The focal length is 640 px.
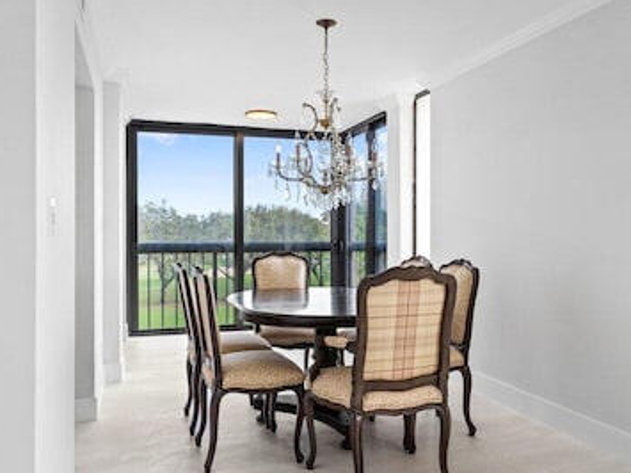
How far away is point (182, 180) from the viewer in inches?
297

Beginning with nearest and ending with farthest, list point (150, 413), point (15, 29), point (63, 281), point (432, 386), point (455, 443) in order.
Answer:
point (15, 29) < point (63, 281) < point (432, 386) < point (455, 443) < point (150, 413)

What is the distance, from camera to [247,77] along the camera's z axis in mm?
5344

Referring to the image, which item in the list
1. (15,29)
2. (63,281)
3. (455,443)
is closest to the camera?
(15,29)

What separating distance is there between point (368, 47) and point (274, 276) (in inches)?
77.5

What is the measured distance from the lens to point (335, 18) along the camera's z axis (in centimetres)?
392

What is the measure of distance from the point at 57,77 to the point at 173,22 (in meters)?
1.97

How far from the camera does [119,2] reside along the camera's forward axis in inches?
146

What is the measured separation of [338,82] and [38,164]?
4.05 m

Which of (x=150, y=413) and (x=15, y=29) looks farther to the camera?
(x=150, y=413)

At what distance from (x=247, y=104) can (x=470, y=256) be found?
2.82 metres

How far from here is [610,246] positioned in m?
3.45

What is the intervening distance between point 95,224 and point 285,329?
1.52 m

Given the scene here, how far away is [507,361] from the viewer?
4340mm

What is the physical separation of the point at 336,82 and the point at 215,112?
1.81m

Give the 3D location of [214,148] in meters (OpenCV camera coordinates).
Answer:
(-1.19, -1.04, 7.67)

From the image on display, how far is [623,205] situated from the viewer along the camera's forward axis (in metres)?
3.37

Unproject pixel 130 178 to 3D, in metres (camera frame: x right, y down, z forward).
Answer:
(-2.09, -0.65, 7.38)

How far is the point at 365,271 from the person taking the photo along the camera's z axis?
7183 mm

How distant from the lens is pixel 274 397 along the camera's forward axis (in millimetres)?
3848

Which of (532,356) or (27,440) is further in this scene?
(532,356)

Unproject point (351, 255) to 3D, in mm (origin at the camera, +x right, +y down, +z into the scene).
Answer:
(422, 221, 7579)

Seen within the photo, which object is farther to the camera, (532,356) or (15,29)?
(532,356)
